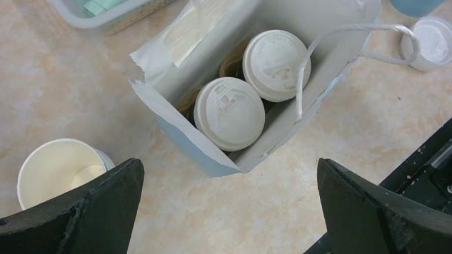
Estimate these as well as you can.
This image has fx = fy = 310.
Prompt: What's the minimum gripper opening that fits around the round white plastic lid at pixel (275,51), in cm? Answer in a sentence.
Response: The round white plastic lid at pixel (275,51) measures 7.0 cm across.

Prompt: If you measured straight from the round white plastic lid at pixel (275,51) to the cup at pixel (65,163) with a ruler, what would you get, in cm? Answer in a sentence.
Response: A straight line from the round white plastic lid at pixel (275,51) to the cup at pixel (65,163) would be 28.7 cm long.

